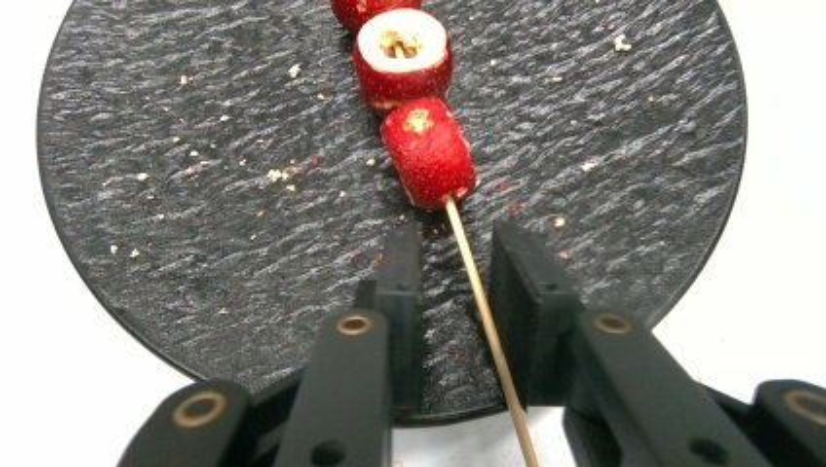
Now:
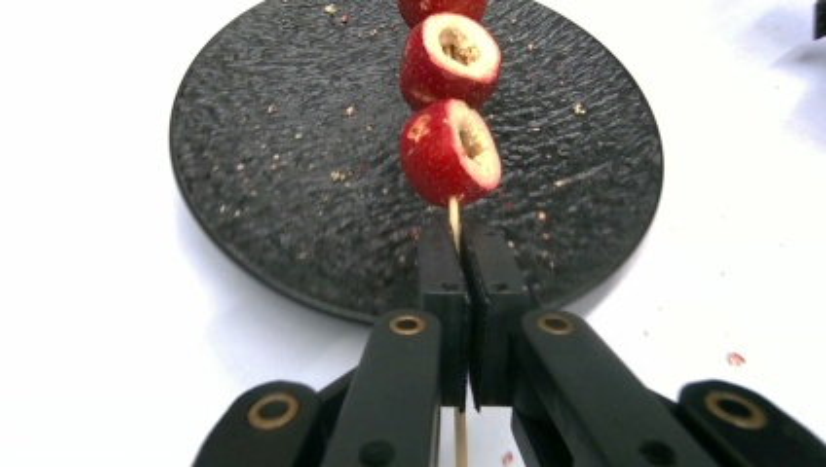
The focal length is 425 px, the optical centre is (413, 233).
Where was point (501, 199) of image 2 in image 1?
[504, 195]
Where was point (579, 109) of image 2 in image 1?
[622, 43]
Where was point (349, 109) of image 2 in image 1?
[293, 70]
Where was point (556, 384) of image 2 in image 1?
on the gripper
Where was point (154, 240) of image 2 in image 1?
[56, 276]
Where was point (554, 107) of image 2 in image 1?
[583, 42]
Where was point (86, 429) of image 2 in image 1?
out of view
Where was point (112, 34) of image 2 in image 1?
out of view
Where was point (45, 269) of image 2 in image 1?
out of view
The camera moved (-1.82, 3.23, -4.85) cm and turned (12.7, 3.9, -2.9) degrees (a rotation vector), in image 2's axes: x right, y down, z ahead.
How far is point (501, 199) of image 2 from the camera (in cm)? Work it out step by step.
In image 1: (504, 195)
Lens distortion: small
With the camera's turn undone = (504, 195) rotated by (-12.7, -3.9, 2.9) degrees = (474, 293)
Parallax in y = 293 - 199 = 94 px
Pixels from centre = 293 - 233 = 60 px
Depth = (focal length * move down - pixels from centre * move ahead) / parallax = (425 * 3.23 - 60 * (-4.85)) / 94 = (1372.75 - (-291)) / 94 = 1663.75 / 94 = 17.7 cm
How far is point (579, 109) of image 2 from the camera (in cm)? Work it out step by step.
In image 1: (622, 43)
Lens distortion: small
With the camera's turn undone = (622, 43) rotated by (-12.7, -3.9, 2.9) degrees = (581, 160)
Parallax in y = 160 - 109 = 51 px
Pixels from centre = 160 - 233 = -73 px
Depth = (focal length * move down - pixels from centre * move ahead) / parallax = (425 * 3.23 - (-73) * (-4.85)) / 51 = (1372.75 - 354.05) / 51 = 1018.7 / 51 = 20.0 cm
